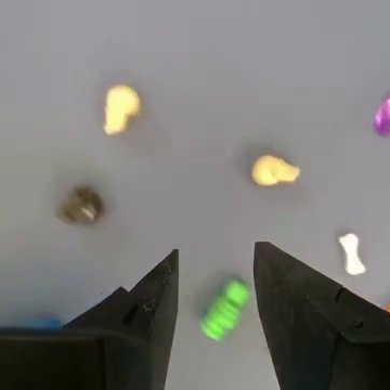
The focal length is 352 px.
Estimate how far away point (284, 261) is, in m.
0.09
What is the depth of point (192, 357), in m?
0.22
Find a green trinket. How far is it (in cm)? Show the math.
Location: (225, 309)
Opposite edges: (210, 338), (240, 279)
Size in pixels = sqrt((240 - 210)^2 + (338 - 279)^2) = 66 px
Physical size ≈ 3.8 cm
Distance = focal length * physical size / size in pixels = 352 * 3.8 / 66 = 20.3 cm
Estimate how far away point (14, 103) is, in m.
0.18
